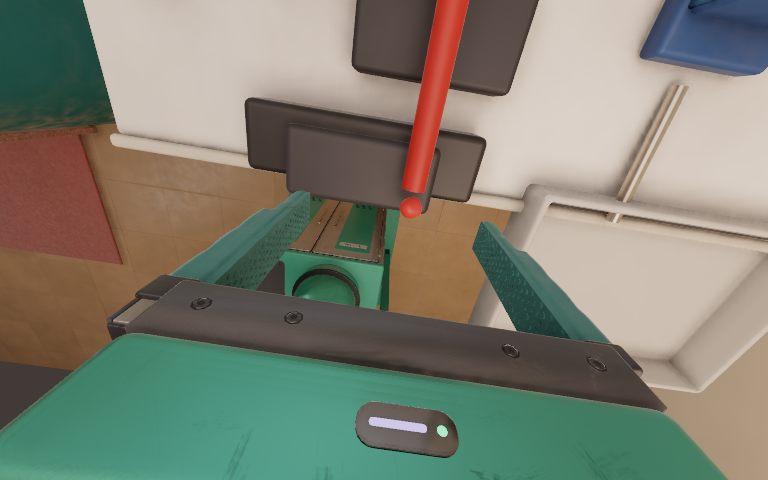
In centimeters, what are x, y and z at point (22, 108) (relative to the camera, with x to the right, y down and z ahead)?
(-88.5, -32.2, 66.2)

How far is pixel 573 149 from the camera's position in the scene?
0.406m

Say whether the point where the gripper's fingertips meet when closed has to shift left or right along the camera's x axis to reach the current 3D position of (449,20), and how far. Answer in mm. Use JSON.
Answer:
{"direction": "right", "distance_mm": 53}

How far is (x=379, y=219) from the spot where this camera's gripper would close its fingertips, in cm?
80.6

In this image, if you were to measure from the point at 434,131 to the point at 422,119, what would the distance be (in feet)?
0.061

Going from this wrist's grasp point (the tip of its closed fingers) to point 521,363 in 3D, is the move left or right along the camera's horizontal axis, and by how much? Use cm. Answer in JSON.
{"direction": "right", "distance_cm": 2.8}

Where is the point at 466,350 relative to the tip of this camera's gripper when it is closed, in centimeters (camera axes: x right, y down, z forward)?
(1.4, 4.3, -13.7)

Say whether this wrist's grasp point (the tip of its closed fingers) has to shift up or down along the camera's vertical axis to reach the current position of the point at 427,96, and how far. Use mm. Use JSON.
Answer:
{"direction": "up", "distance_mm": 135}

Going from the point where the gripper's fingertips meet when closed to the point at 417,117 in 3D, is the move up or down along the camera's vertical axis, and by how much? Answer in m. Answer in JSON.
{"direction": "up", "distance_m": 0.120}

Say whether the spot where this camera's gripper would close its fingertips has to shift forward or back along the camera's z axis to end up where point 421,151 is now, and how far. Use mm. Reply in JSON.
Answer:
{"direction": "forward", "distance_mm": 98}

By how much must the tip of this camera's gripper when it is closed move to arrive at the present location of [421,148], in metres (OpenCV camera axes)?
(0.035, -0.088, 0.096)

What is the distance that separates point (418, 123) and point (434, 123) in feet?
0.057

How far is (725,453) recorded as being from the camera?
853 millimetres

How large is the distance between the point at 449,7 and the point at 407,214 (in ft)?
0.660

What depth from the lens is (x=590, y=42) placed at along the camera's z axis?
0.348 metres

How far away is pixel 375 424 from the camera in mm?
49

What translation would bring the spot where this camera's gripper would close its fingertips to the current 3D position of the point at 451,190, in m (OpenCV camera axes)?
(0.087, -0.055, 0.172)

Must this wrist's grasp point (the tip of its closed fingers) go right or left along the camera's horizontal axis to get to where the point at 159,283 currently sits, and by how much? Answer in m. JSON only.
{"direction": "left", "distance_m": 0.080}

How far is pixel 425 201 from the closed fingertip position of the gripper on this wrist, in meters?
0.172

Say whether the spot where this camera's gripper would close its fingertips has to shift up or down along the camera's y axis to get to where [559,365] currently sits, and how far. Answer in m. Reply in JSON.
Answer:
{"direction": "down", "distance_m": 0.047}
